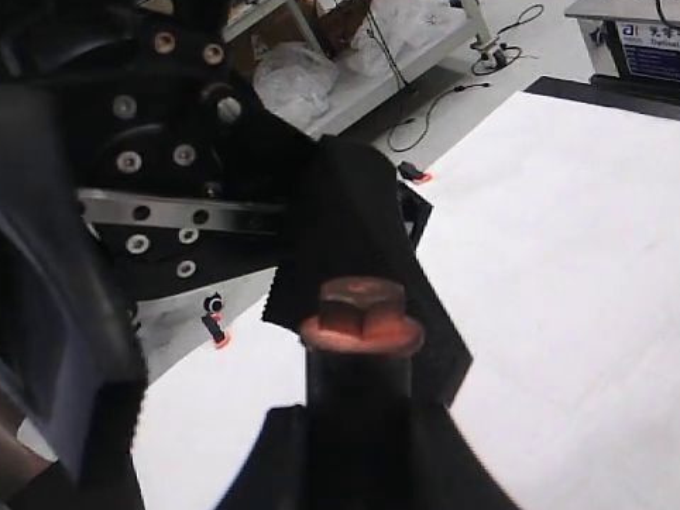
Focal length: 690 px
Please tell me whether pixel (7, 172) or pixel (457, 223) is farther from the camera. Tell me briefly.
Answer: Probably pixel (457, 223).
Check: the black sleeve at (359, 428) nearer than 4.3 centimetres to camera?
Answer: no
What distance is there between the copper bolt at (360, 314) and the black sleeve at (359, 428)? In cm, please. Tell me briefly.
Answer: Roughly 1.7 centimetres in a straight line.
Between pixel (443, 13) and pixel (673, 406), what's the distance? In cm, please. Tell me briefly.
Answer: Approximately 236.1 centimetres.
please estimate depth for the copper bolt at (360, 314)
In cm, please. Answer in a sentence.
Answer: It's roughly 9.8 centimetres from the lens.
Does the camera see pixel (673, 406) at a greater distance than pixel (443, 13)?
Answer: no
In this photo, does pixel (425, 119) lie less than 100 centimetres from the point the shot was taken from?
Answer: no
